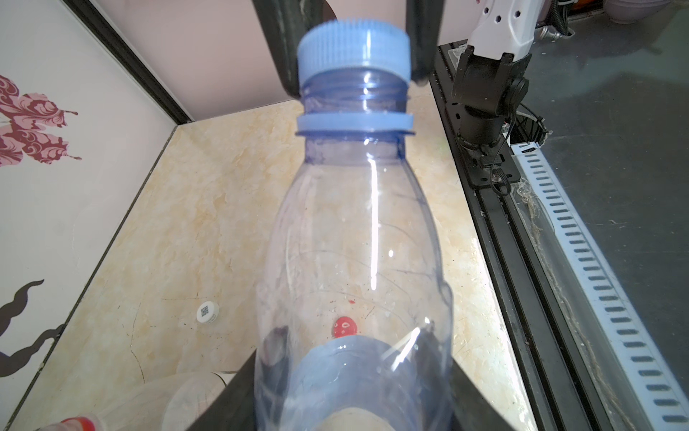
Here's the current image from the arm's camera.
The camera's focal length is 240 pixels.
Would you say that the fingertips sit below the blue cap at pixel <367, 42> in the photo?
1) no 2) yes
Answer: 2
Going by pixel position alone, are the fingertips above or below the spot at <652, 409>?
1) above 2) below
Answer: 1
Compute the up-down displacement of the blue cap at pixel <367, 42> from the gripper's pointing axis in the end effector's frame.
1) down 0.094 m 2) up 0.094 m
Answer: 2
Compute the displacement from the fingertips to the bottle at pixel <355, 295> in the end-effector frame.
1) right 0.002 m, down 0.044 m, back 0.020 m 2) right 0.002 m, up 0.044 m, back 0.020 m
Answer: 2
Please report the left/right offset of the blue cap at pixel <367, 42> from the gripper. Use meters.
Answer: Right 0.004 m.
